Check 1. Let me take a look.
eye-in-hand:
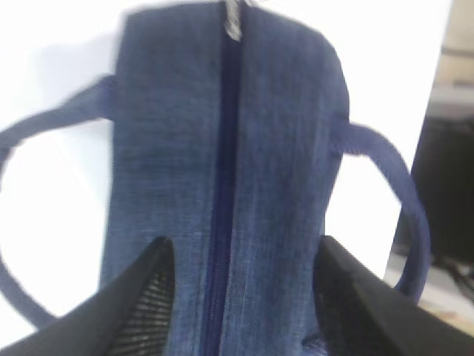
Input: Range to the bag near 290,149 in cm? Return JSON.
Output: {"estimate_cm": 16.9}
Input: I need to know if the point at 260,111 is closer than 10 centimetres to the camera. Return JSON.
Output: {"estimate": false}
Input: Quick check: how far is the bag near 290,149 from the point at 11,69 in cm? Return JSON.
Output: {"estimate_cm": 31.8}
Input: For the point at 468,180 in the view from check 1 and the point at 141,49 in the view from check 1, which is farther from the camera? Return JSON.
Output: {"estimate": "point at 468,180 in the view from check 1"}
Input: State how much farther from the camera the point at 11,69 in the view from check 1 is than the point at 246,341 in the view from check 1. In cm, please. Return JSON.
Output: {"estimate_cm": 17.0}
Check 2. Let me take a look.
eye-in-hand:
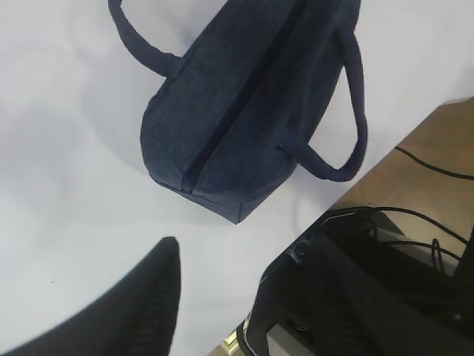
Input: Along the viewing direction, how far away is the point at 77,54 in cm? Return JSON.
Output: {"estimate_cm": 47.6}
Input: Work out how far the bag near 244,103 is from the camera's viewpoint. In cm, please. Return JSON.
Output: {"estimate_cm": 28.5}
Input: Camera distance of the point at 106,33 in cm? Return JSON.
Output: {"estimate_cm": 48.4}
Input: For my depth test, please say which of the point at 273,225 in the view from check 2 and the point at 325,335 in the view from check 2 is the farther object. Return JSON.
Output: {"estimate": "point at 273,225 in the view from check 2"}
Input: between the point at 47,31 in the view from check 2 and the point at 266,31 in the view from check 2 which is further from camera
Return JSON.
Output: {"estimate": "point at 47,31 in the view from check 2"}
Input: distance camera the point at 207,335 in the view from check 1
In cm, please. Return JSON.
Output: {"estimate_cm": 19.0}
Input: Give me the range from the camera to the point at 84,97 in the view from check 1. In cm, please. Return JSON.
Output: {"estimate_cm": 17.7}
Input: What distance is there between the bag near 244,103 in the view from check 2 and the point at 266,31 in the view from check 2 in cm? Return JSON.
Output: {"estimate_cm": 6.3}
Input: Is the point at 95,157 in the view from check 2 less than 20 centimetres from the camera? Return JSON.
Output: {"estimate": false}
